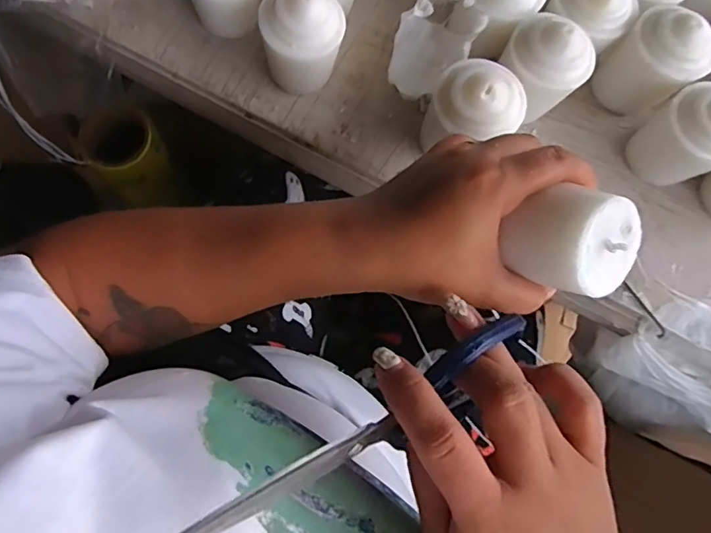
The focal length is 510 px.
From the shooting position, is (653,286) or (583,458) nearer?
(583,458)

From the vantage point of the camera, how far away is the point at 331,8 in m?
0.318

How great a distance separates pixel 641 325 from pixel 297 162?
278 millimetres

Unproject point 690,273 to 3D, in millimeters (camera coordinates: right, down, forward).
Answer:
(241, 2, 395)

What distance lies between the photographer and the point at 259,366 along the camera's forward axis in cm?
36.4

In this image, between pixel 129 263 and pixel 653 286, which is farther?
pixel 653 286

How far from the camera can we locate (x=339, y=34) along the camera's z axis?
32.9cm

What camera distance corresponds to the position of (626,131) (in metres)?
0.400

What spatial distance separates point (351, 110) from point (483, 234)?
0.178 metres

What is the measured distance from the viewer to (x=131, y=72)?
375 mm

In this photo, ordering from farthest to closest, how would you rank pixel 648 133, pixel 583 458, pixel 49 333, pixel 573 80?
pixel 648 133
pixel 573 80
pixel 49 333
pixel 583 458

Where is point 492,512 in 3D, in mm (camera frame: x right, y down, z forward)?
(49, 90, 201)

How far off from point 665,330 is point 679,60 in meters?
0.183

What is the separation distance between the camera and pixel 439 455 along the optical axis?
0.198m

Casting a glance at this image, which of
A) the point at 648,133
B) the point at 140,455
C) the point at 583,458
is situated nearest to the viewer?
the point at 140,455

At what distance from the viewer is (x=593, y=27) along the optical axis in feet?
1.165

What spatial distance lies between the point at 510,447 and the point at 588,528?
0.156 feet

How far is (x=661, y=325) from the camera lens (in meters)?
0.379

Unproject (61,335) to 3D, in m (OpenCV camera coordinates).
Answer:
(-0.154, 0.035, 0.255)

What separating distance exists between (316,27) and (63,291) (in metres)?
0.221

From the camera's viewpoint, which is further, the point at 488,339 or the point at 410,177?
the point at 410,177

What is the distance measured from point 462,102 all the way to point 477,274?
12.3 centimetres

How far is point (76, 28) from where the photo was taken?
0.372m
